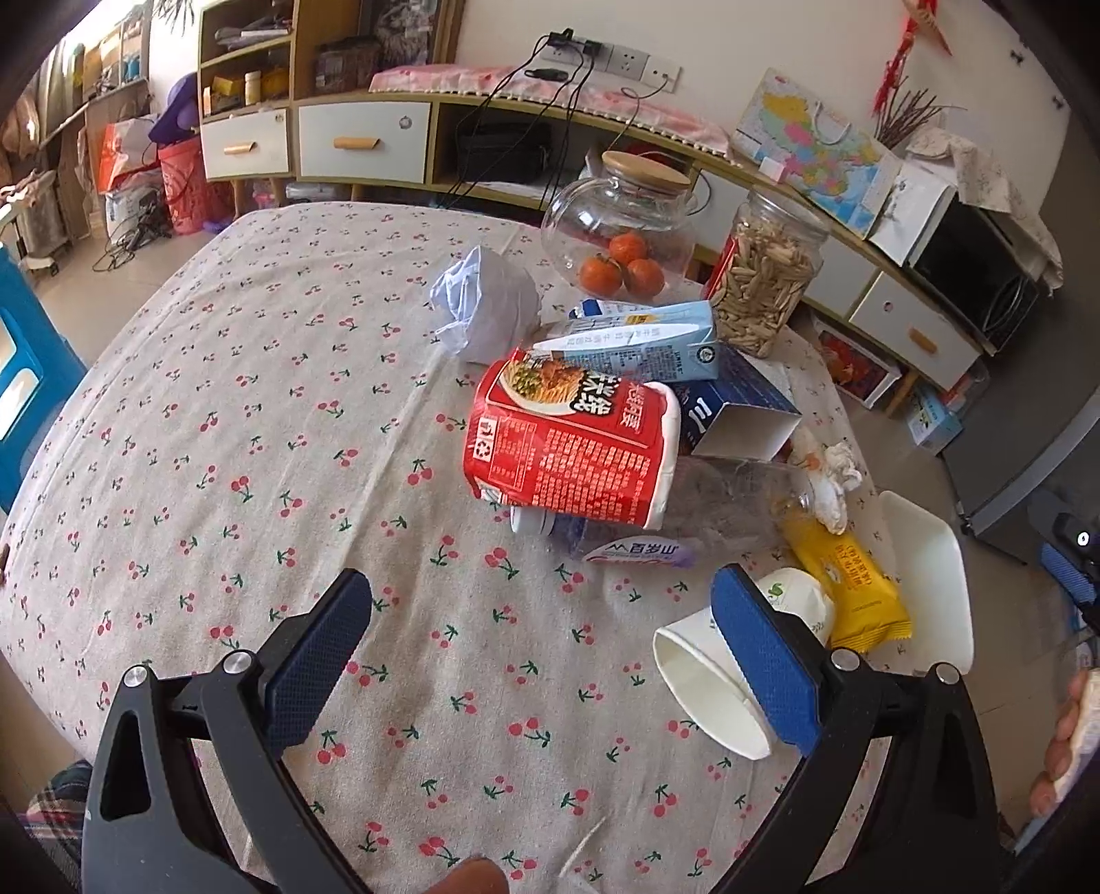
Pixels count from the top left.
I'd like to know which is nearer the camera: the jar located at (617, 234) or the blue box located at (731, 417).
the blue box
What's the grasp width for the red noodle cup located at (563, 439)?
3.4 inches
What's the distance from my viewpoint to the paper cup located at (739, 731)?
6.5 inches
